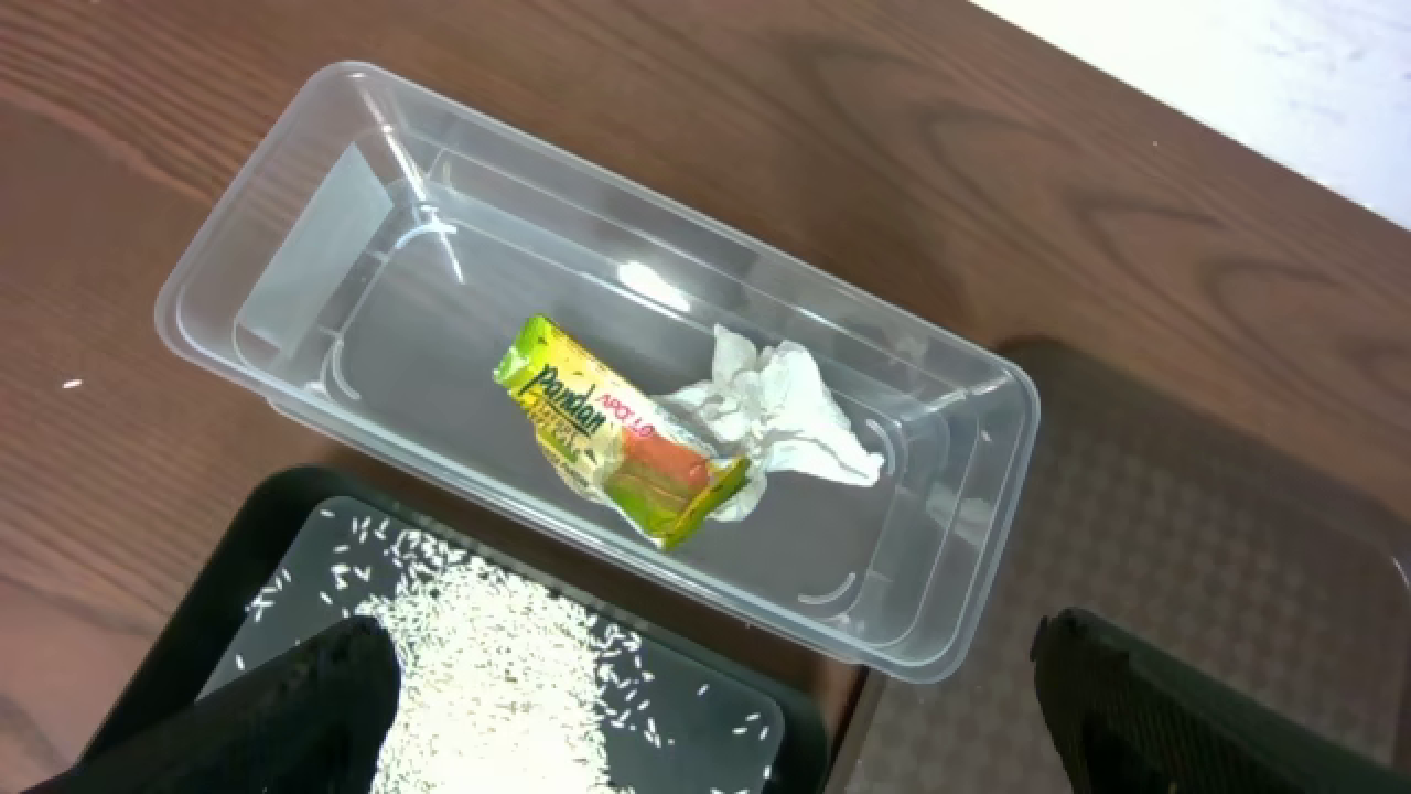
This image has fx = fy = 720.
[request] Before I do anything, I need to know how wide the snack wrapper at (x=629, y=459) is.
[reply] Around 56 millimeters
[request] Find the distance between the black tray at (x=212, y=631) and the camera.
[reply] Around 309 millimeters
